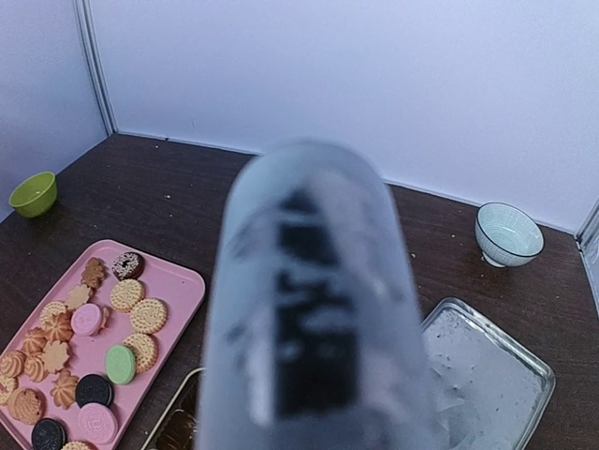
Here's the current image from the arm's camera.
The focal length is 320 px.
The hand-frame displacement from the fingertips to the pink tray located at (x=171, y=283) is 173 mm to the left, 137 mm down and 254 mm forward.
